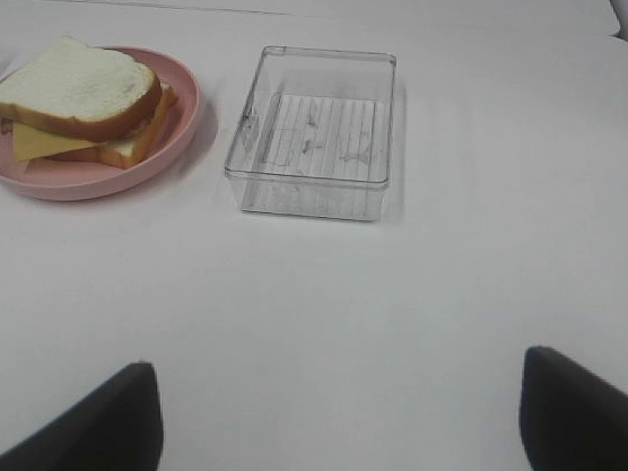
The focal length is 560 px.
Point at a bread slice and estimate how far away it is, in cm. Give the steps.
Pixel: (77, 92)
Opposite edges: (16, 71), (152, 111)
Span in the image = sqrt((152 - 16)^2 + (111 - 71)^2) = 142 px
Real span ≈ 12.8 cm
Depth = focal length * real span / span in the image = 560 * 12.8 / 142 = 50.5 cm
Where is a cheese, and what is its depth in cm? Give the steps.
Pixel: (32, 142)
Opposite edges: (12, 141), (92, 141)
Span in the image = 92 - 12 = 80 px
Real span ≈ 7.1 cm
Depth = focal length * real span / span in the image = 560 * 7.1 / 80 = 49.7 cm
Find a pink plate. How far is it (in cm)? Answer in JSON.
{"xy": [50, 180], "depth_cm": 49.9}
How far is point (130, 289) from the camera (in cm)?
43.2
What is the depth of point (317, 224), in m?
0.478
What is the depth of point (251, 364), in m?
0.391
